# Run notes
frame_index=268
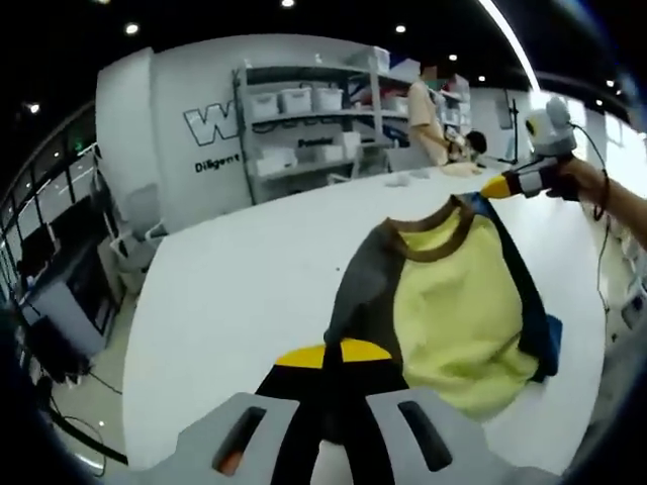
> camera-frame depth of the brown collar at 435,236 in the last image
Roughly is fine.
0.2 m
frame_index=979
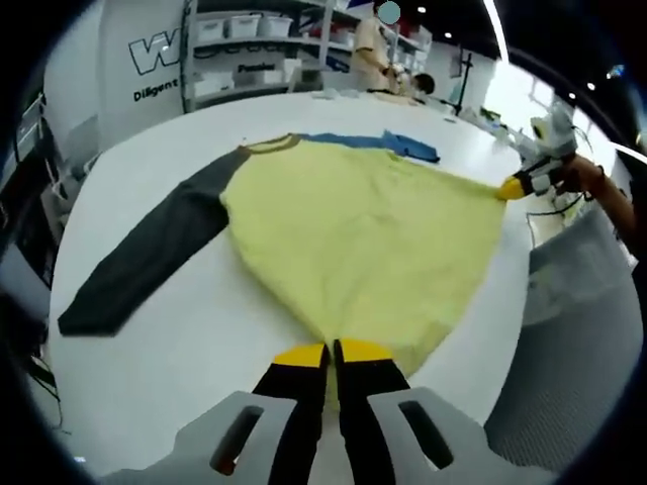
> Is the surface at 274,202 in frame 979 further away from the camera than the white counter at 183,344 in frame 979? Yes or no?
yes
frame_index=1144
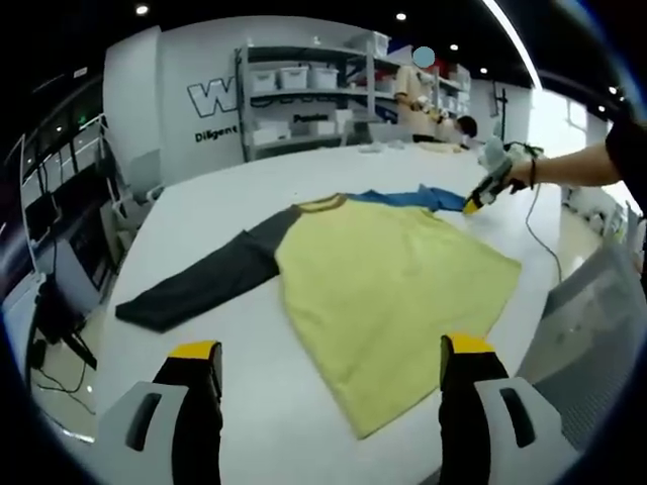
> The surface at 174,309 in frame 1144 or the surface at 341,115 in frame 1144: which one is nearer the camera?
the surface at 174,309 in frame 1144
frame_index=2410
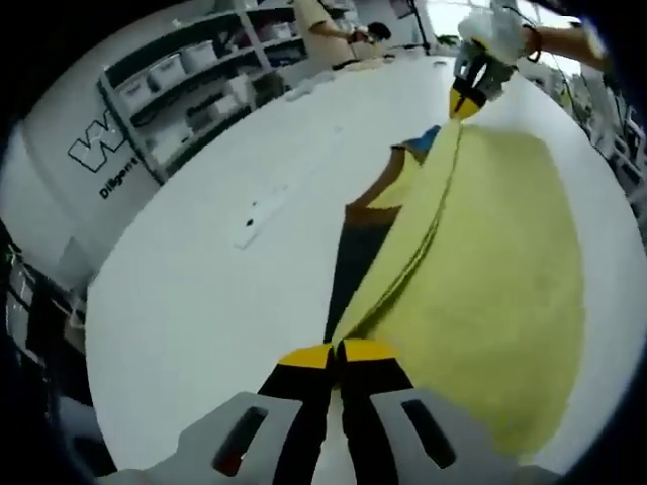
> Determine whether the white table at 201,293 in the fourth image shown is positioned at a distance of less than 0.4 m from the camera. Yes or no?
yes
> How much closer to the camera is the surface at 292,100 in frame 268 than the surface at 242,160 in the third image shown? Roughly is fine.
0.7 m
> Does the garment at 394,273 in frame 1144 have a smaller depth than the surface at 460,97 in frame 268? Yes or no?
yes
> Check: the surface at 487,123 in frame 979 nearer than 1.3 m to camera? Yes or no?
no
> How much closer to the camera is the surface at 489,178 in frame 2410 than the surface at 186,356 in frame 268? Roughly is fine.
0.1 m
